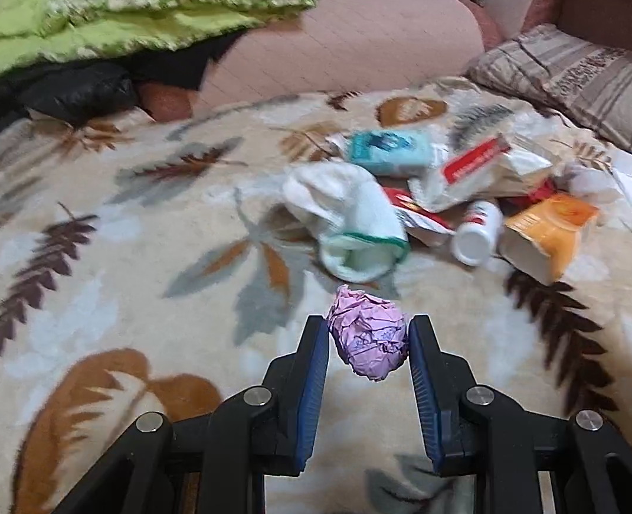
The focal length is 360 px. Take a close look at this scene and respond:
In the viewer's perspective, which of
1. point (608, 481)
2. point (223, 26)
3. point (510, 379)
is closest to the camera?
point (608, 481)

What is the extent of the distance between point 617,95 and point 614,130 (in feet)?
0.307

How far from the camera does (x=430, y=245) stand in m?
0.254

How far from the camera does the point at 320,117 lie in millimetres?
472

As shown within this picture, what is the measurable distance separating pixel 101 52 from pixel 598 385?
0.672 metres

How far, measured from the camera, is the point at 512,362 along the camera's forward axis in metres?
0.173

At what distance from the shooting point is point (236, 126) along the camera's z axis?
1.506ft

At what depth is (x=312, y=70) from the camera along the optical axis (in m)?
0.574

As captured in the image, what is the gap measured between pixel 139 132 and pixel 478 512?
572 millimetres

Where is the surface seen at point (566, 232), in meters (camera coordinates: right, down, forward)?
(0.188, -0.016, 0.227)

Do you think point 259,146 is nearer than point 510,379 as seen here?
No

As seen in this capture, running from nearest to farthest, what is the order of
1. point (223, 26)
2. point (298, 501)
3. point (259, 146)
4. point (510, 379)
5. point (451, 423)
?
point (451, 423) → point (298, 501) → point (510, 379) → point (259, 146) → point (223, 26)

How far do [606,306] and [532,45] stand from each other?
2.238 ft

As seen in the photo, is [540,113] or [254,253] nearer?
[254,253]

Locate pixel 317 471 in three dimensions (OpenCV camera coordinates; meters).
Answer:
(-0.003, 0.093, 0.139)

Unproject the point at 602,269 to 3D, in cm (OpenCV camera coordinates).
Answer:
(22.4, 1.4, 22.2)

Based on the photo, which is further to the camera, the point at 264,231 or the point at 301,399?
the point at 264,231

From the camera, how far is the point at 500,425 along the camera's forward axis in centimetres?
6.5

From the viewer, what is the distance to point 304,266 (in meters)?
0.248

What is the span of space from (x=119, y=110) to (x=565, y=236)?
1.979 feet

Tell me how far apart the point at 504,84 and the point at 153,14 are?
0.648m

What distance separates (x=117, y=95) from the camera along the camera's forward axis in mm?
451

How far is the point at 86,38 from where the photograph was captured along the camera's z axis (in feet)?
1.301
